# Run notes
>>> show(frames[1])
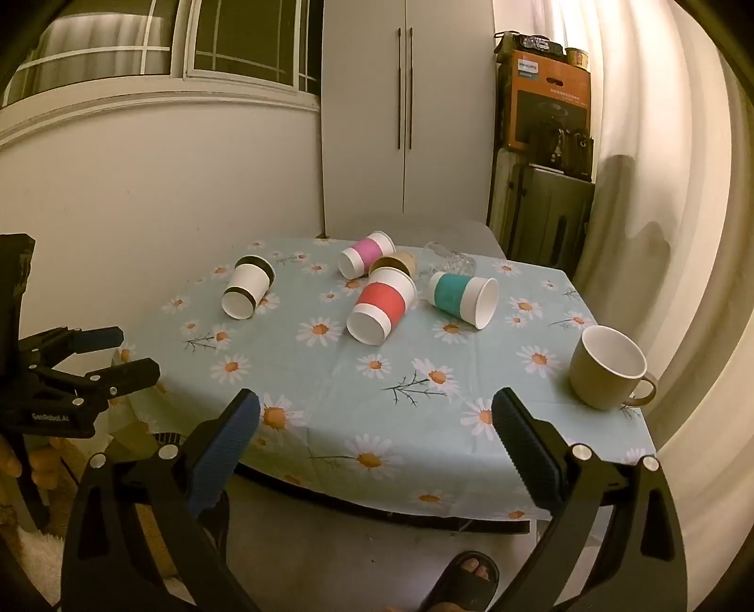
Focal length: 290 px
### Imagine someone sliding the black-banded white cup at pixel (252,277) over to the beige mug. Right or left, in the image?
right

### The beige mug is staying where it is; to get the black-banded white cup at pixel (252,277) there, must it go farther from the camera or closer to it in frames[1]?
closer

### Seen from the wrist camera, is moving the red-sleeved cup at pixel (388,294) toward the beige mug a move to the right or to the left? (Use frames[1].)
right

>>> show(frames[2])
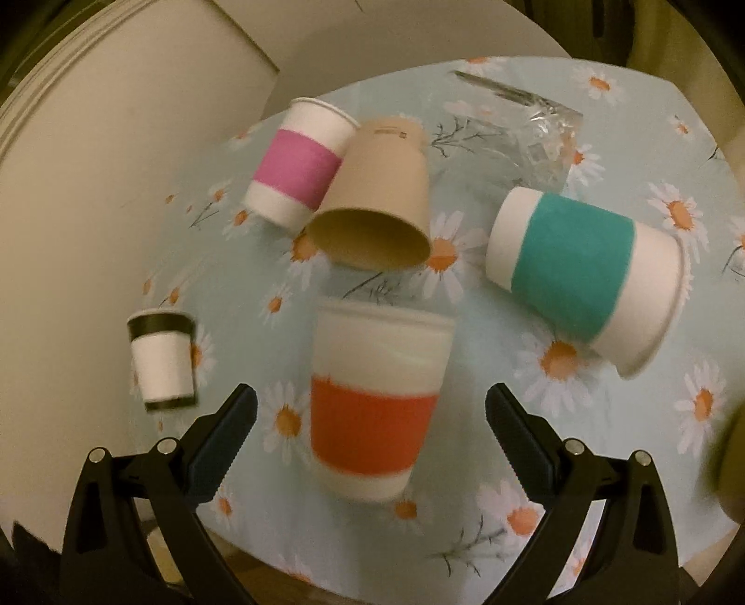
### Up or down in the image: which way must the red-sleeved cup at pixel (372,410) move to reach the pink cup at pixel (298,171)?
up

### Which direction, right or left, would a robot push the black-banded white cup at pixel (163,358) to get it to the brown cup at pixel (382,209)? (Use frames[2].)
right

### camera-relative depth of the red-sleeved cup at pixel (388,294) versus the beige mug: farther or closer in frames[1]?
farther

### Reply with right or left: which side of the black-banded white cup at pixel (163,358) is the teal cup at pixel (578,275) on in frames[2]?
right

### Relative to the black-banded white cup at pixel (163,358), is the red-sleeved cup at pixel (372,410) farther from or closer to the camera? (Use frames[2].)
closer

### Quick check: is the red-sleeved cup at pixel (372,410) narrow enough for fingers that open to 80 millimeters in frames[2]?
Yes.

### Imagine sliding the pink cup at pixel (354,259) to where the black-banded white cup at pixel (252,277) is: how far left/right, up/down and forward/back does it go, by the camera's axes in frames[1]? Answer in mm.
left 155; down 36; back 72

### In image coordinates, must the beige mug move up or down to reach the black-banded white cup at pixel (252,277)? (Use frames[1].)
up

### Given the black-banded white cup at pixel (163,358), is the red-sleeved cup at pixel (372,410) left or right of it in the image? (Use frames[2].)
right

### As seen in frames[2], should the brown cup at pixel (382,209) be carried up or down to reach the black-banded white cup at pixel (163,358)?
down

